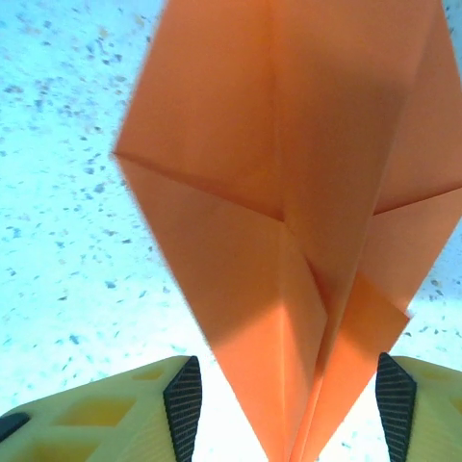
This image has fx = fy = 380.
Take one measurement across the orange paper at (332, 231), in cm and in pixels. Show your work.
Physical span: about 9.4 cm
Opposite edges: (152, 231), (451, 231)
Span in the image = 451 - 152 = 299 px
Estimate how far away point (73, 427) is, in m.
0.06
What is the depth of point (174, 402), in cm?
7.4
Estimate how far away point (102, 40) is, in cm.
12.8
